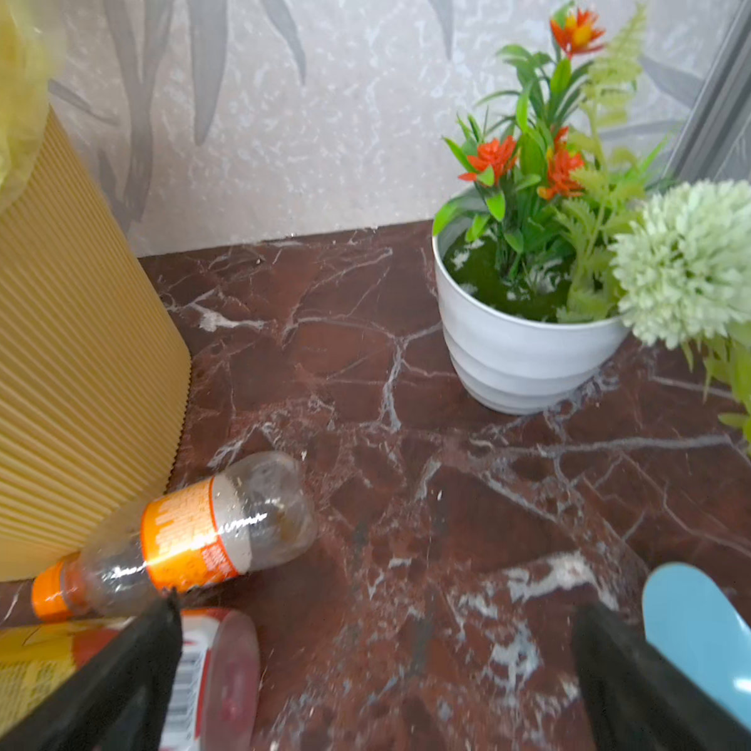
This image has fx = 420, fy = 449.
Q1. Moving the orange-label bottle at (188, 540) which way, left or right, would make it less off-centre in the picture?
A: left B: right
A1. B

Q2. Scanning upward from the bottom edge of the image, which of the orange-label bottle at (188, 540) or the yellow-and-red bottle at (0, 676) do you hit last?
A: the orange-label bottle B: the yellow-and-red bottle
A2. A

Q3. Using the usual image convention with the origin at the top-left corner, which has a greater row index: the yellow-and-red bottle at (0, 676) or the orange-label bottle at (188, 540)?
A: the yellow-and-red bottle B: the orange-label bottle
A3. A

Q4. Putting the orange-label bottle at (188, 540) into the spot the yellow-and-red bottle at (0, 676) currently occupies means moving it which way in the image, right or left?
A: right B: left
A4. B

